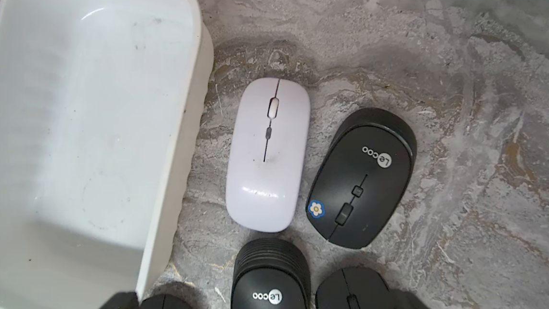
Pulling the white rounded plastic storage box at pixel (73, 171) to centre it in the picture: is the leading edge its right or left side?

right

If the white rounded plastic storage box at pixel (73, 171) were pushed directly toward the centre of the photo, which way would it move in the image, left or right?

right

